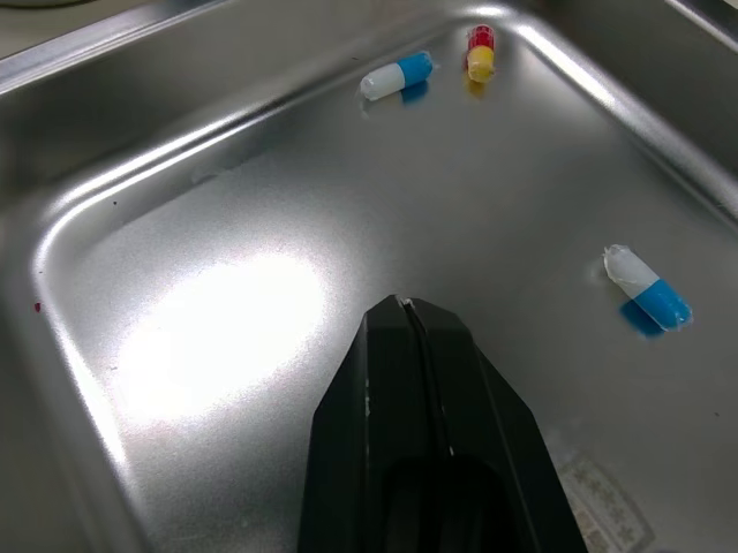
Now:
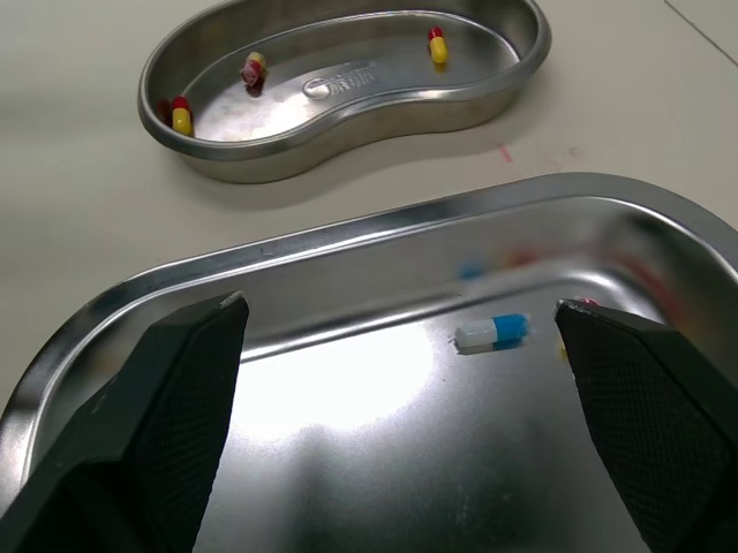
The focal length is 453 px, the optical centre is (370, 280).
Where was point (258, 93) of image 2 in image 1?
out of view
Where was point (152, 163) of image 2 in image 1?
out of view
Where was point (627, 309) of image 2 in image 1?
[518, 36]
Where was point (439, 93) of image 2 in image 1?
out of view
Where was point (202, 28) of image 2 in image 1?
out of view
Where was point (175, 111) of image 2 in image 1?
out of view
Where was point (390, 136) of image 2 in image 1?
out of view
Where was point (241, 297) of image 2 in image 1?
on the gripper
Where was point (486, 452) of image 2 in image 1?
[427, 185]
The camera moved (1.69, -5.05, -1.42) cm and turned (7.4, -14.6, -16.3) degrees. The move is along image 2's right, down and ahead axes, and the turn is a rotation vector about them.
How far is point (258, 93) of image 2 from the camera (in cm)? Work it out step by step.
Same point in image 1: out of view, so can't triangulate
Estimated depth ≈ 22.6 cm
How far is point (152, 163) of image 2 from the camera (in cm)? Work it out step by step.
Same point in image 1: out of view, so can't triangulate
Estimated depth ≈ 20.5 cm
